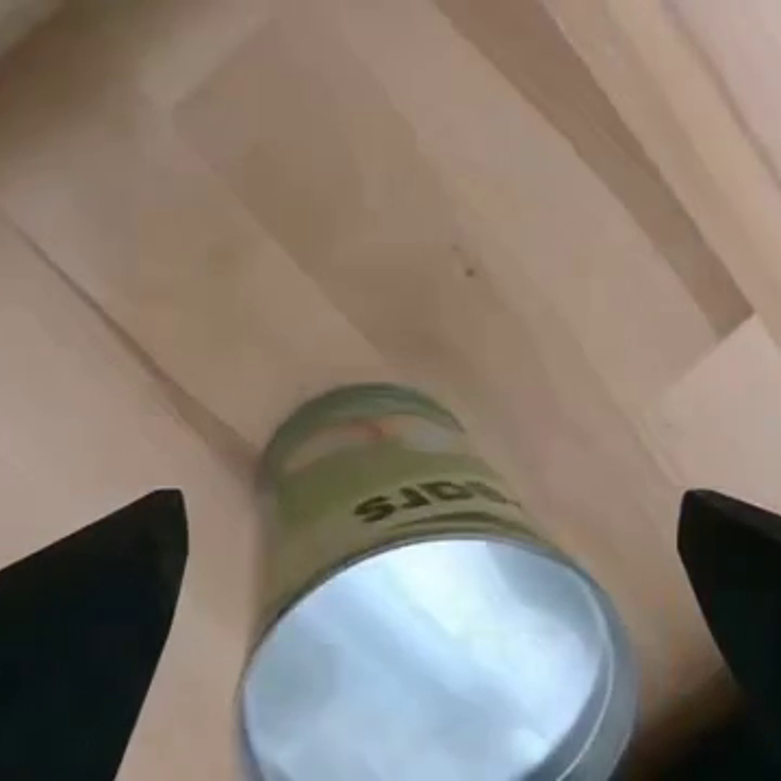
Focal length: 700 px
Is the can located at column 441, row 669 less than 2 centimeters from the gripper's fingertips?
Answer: no
